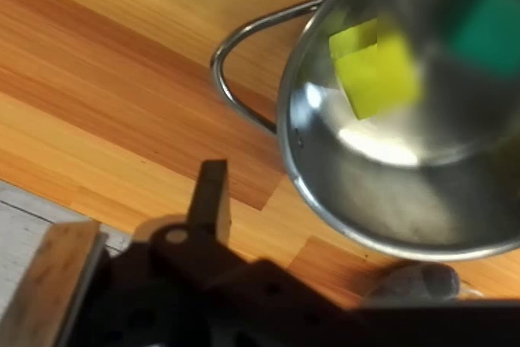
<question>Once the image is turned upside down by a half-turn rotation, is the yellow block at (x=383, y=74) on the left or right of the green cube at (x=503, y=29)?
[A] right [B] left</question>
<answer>A</answer>
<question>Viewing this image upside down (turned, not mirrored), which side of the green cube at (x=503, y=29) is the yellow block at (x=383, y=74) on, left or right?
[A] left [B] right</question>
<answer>B</answer>
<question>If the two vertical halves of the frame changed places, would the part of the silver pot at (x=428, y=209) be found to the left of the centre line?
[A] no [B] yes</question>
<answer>B</answer>
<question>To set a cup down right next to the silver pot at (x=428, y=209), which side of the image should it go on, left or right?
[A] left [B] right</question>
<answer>B</answer>
